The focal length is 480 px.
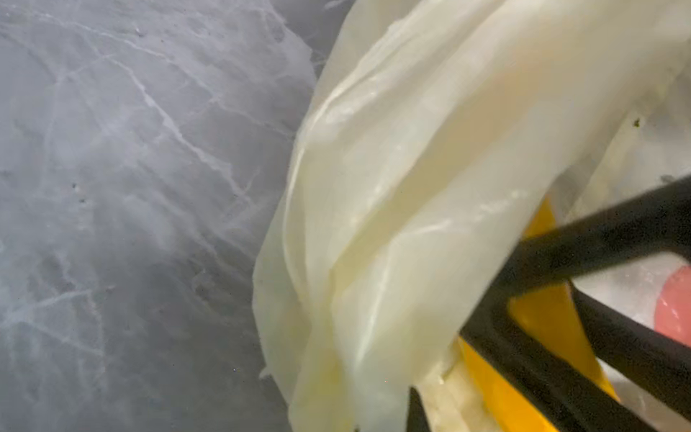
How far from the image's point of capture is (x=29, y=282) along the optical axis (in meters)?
0.14

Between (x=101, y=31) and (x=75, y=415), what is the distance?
0.330 ft

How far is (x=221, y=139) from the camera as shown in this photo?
154 millimetres

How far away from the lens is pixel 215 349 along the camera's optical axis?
0.14 m

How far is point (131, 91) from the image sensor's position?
0.15m

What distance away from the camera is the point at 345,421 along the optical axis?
0.11 metres

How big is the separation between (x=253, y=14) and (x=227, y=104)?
3.3 centimetres

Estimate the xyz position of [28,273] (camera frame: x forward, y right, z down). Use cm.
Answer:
(13.8, -8.0, 1.2)

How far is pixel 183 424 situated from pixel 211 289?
32 millimetres

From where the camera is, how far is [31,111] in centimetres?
14.5

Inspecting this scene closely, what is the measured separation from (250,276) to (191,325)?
19 millimetres

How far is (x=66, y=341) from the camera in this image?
13.7 centimetres

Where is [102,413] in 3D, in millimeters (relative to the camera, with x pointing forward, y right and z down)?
(136, -59, 44)

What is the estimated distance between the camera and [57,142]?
0.475ft

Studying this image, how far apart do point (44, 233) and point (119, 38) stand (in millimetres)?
58

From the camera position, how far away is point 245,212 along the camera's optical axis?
0.497 feet

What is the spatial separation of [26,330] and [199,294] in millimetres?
40

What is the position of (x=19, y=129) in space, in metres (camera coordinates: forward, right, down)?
(0.144, -0.090, -0.024)
